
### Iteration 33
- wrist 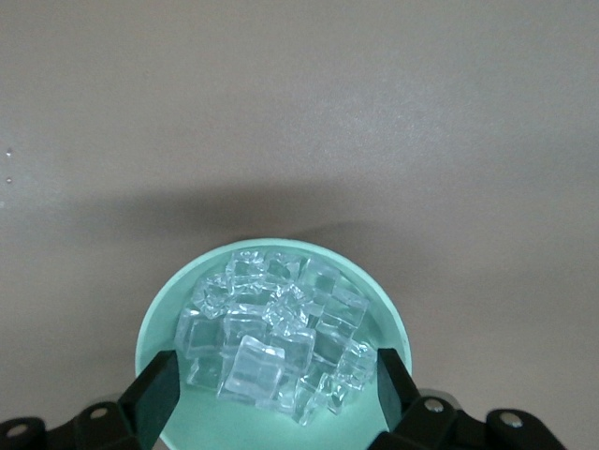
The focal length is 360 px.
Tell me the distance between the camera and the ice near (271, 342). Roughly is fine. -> 0.20 m
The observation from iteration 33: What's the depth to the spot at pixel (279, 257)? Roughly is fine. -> 0.19 m

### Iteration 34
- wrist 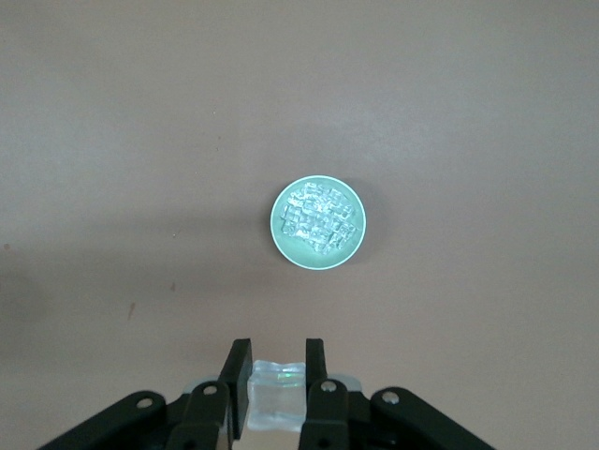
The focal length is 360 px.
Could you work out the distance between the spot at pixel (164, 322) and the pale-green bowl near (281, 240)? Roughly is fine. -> 0.25 m
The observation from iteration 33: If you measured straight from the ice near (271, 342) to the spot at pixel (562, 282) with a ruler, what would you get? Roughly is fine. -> 0.18 m
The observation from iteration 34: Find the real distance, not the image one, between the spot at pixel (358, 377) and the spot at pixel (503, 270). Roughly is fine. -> 0.29 m
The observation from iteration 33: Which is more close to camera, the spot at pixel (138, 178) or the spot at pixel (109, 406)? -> the spot at pixel (109, 406)
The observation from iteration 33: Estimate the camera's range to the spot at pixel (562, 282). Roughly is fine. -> 0.22 m
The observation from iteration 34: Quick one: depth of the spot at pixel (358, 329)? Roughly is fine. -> 0.59 m
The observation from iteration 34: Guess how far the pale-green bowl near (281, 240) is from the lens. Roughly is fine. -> 0.54 m
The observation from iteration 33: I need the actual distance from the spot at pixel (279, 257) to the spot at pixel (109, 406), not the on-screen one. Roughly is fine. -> 0.10 m
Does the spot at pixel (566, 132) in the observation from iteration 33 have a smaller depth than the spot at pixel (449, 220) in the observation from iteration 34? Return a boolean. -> true
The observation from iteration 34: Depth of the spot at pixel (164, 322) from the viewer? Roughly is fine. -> 0.60 m
